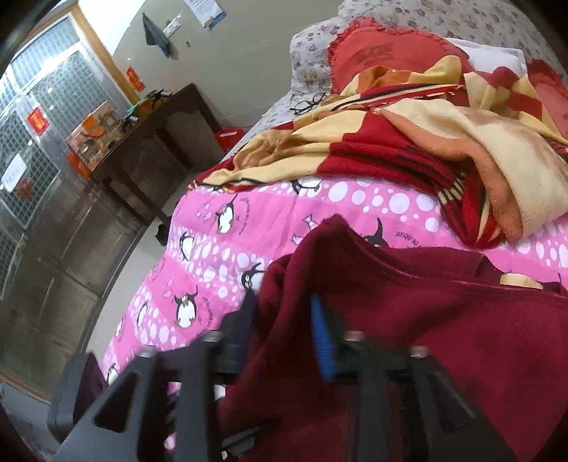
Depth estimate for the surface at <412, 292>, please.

11.7 centimetres

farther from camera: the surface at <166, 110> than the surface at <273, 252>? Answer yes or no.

yes

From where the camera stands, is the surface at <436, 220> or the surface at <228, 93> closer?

the surface at <436, 220>

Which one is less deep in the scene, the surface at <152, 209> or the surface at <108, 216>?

the surface at <152, 209>

